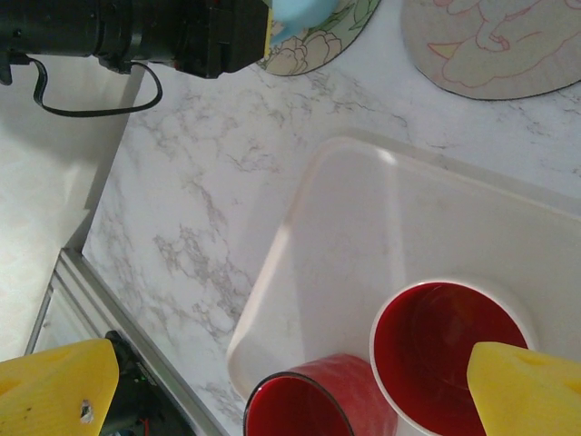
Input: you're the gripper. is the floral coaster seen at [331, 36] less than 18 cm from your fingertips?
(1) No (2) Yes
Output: 1
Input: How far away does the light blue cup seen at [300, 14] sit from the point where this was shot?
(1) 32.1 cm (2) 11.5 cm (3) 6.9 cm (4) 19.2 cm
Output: 1
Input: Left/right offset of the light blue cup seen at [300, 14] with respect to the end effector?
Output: 0.5 cm to the right.
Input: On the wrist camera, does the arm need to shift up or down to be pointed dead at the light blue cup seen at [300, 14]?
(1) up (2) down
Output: 1
